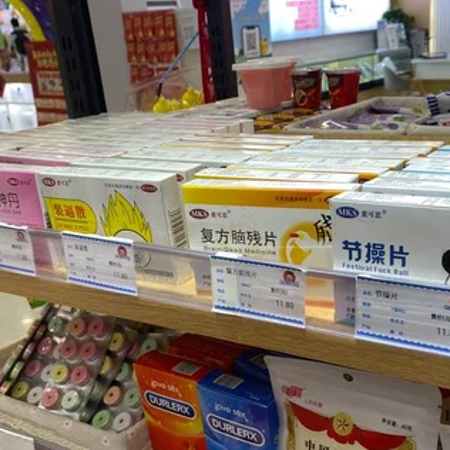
Prompt: How far from the printed price tag at column 416, row 315 is the box with flame graphic at column 114, row 202?
Response: around 23.6cm

